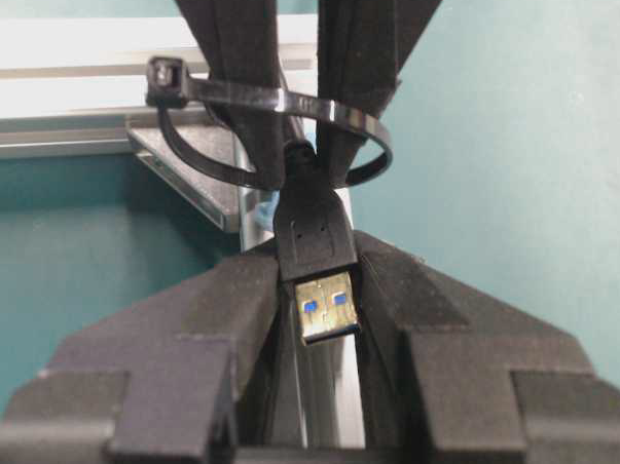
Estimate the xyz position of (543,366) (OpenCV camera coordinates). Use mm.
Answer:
(32, 18, 89)

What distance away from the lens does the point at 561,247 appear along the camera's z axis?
0.218 m

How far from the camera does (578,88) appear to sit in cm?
23.9

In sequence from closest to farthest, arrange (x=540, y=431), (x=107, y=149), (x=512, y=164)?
(x=540, y=431), (x=107, y=149), (x=512, y=164)

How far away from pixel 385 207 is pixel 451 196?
24 mm

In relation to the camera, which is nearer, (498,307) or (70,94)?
(498,307)

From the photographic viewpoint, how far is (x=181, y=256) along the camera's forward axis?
19.7 cm

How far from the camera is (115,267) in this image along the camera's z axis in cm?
19.4

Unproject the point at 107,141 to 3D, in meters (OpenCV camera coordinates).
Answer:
(-0.060, -0.027, 0.192)

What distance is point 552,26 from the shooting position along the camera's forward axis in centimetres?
24.6

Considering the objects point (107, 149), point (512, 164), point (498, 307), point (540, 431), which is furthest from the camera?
point (512, 164)

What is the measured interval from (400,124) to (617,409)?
14.8cm

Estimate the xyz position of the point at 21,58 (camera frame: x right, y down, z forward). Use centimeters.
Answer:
(-7.7, -4.7, 17.3)

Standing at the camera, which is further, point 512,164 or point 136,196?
point 512,164

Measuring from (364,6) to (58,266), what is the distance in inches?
5.16

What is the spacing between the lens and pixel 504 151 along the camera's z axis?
0.226 meters

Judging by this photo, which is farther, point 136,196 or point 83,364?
point 136,196

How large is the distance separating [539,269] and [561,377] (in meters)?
0.132

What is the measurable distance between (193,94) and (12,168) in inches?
5.00

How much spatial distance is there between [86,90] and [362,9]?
0.101 metres

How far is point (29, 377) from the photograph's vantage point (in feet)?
0.297

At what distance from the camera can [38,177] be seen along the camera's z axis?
0.199 m

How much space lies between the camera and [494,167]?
8.80 inches
